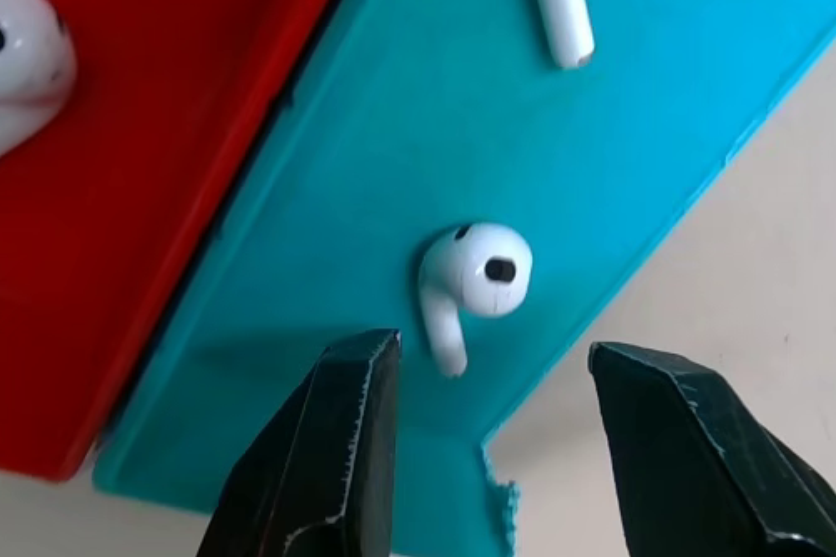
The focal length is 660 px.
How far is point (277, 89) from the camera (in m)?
0.08
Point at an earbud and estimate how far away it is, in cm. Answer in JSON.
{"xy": [476, 270], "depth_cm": 10.0}
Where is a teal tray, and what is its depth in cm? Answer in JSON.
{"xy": [434, 119], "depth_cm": 9.5}
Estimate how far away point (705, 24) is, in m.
0.10
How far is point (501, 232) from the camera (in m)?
0.10
